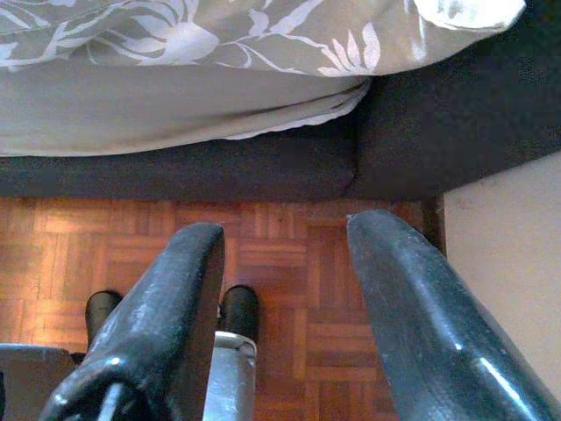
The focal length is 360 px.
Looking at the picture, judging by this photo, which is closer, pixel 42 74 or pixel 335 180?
pixel 42 74

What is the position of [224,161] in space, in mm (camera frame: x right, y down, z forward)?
(-69, -56, 452)

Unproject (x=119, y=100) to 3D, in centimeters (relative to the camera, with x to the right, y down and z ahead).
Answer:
(-14.2, -9.4, 31.3)

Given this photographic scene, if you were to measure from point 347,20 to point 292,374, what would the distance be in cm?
62.6

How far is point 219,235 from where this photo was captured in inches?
3.69

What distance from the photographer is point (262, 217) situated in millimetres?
692

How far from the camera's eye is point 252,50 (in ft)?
0.80

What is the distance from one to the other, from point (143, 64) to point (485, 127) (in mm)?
273

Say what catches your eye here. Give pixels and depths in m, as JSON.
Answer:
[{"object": "parquet floor", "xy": [289, 306], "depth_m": 0.674}]

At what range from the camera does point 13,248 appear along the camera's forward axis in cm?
68.8

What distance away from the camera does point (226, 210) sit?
694 mm

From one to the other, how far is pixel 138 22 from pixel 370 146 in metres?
0.26

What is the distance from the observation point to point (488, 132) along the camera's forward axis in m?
0.29

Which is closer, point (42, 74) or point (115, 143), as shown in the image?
point (42, 74)

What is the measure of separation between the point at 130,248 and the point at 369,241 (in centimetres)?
67.7

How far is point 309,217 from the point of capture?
27.27 inches

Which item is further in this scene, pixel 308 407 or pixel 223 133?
pixel 308 407

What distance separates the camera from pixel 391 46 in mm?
197
